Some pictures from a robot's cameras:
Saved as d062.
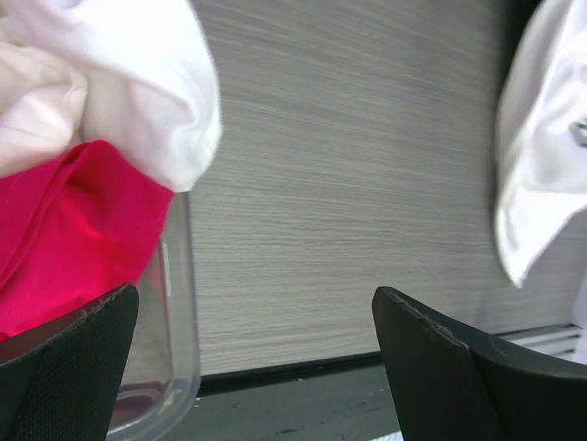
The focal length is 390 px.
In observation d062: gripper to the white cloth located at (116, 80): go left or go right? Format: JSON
{"result": "left"}
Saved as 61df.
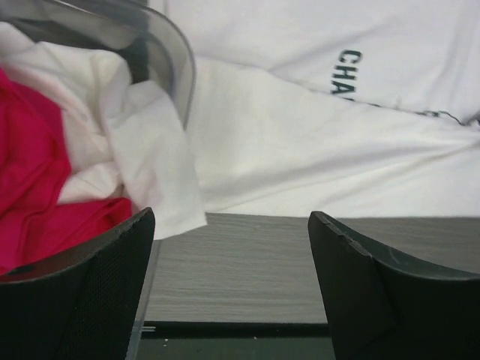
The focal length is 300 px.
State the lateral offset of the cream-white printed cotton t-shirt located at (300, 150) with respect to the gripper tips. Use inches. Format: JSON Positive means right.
{"right_in": 2.8}
